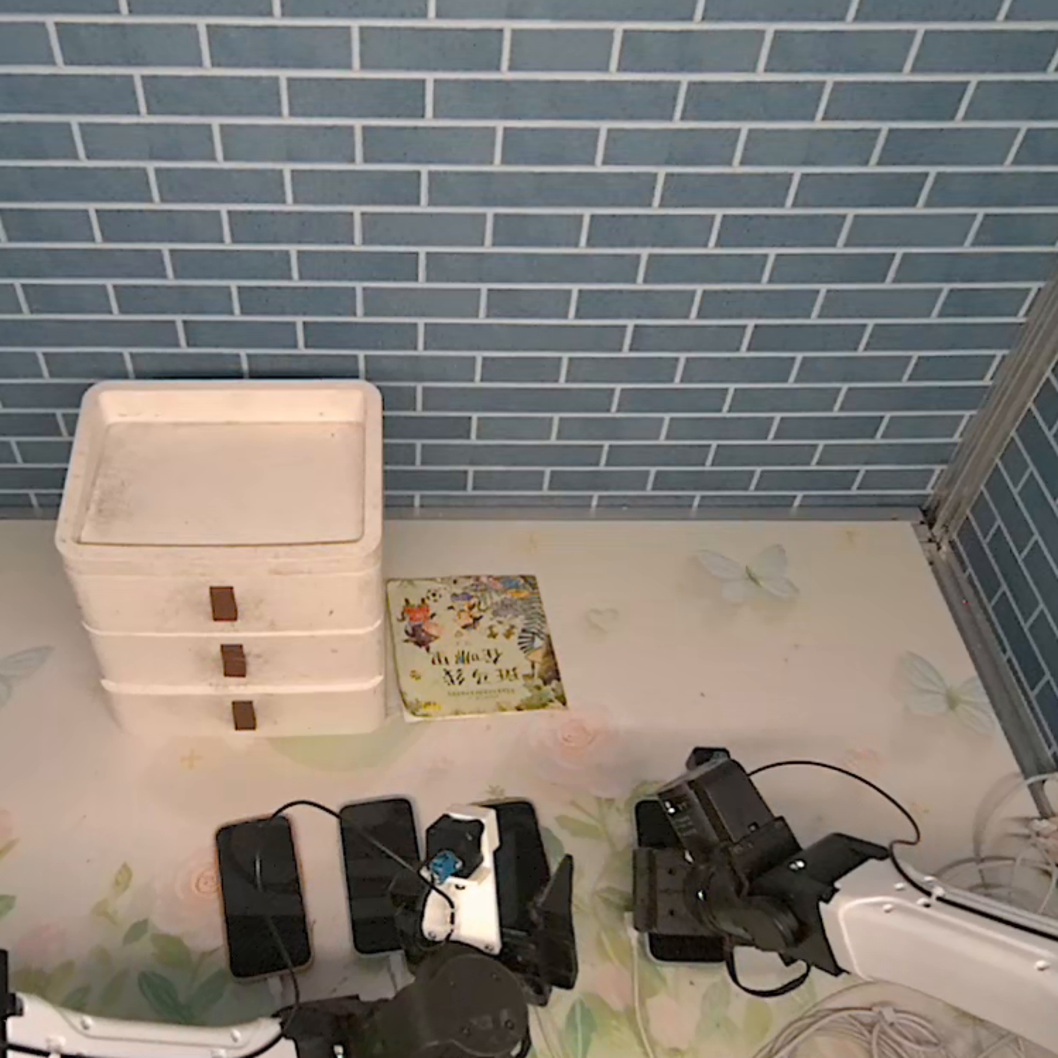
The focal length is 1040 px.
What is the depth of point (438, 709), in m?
1.047
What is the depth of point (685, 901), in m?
0.814
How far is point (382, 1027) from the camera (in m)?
0.594
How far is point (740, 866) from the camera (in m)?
0.703
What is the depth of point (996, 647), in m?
1.179
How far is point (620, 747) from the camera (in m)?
1.031
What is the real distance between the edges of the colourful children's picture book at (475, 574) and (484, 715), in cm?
17.6
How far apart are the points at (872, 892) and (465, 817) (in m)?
0.244
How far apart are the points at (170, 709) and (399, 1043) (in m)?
0.501
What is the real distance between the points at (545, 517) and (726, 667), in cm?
29.0
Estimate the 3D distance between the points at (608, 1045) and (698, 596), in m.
0.514
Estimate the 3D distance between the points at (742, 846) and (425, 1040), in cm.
27.6
